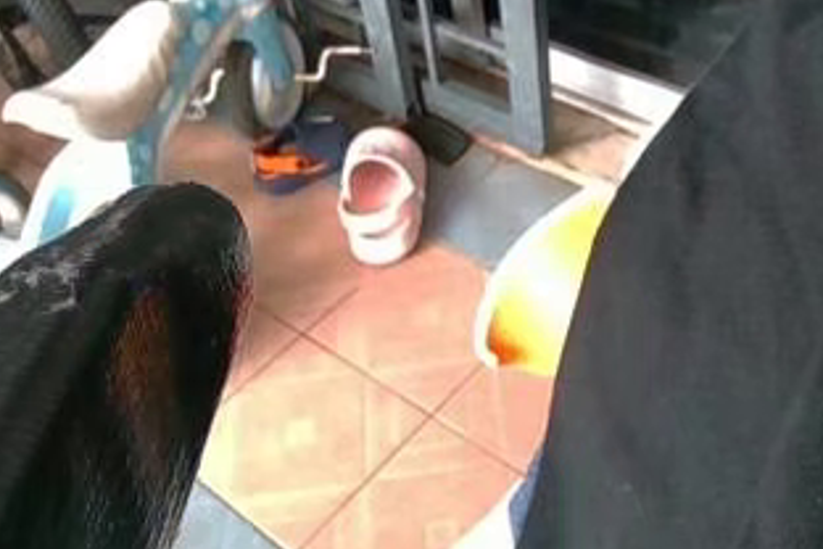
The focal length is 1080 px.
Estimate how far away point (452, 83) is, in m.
1.242
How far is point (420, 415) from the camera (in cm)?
104.7
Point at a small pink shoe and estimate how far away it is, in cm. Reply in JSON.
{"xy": [373, 188], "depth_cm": 119.2}
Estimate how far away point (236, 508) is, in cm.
99.3
